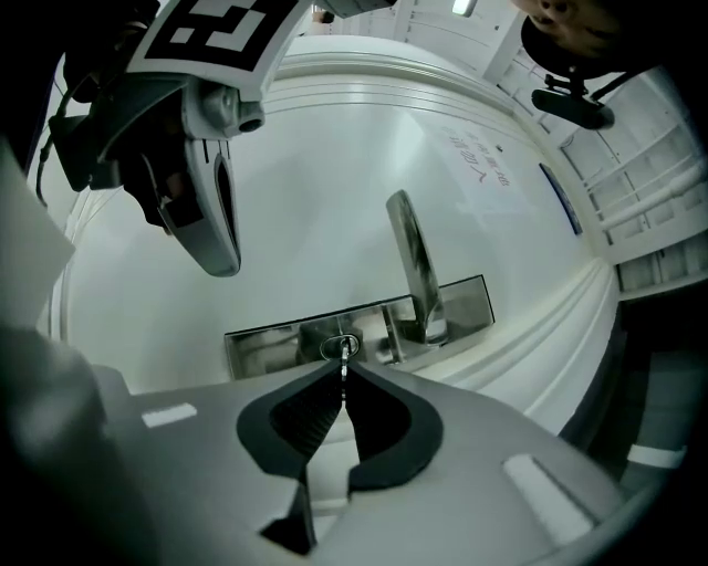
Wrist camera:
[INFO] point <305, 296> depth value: 17.8 cm
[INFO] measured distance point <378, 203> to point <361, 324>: 15.7 cm
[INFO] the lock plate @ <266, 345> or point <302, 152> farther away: point <302, 152>
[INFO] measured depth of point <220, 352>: 15.3 cm
